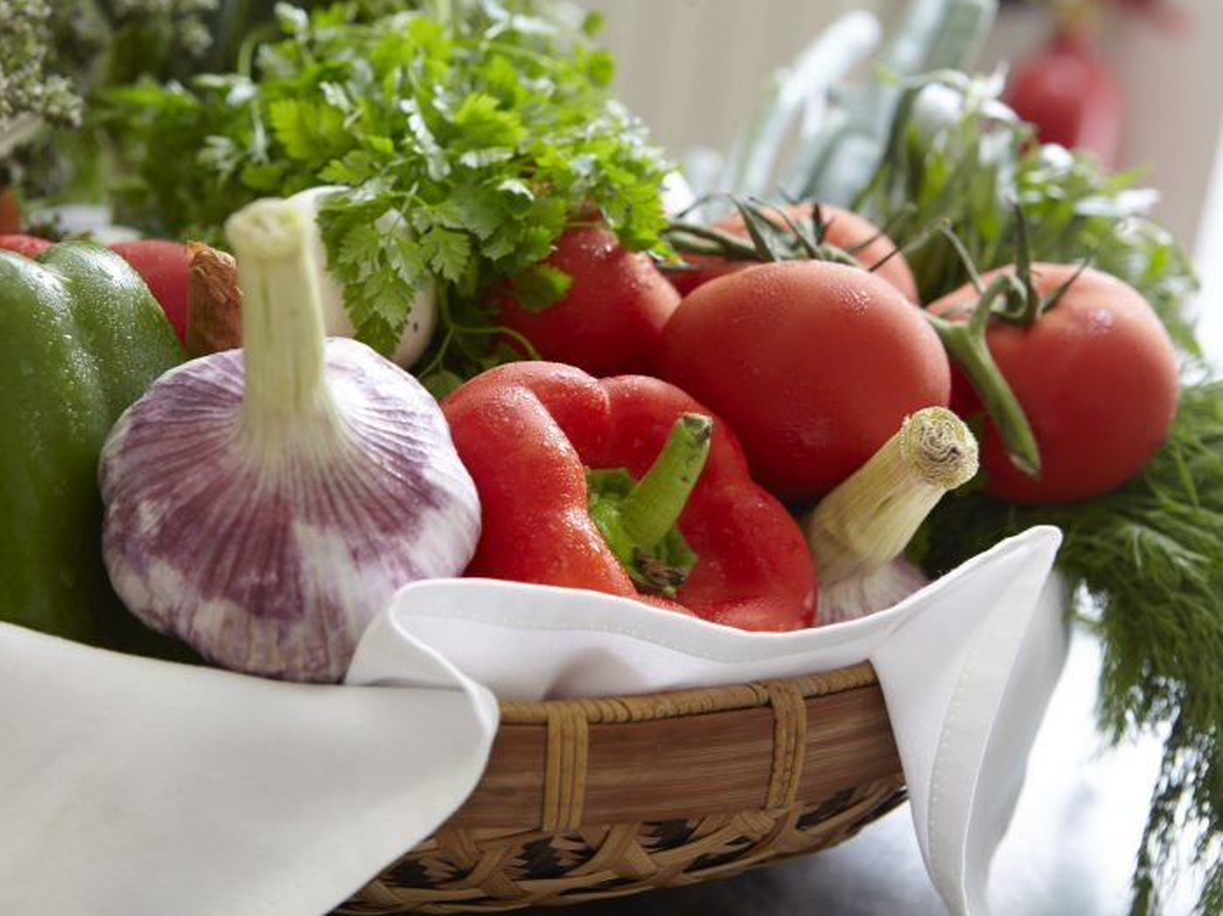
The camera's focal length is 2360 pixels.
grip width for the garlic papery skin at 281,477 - 7 cm
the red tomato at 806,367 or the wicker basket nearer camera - The wicker basket
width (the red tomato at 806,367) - 7 cm
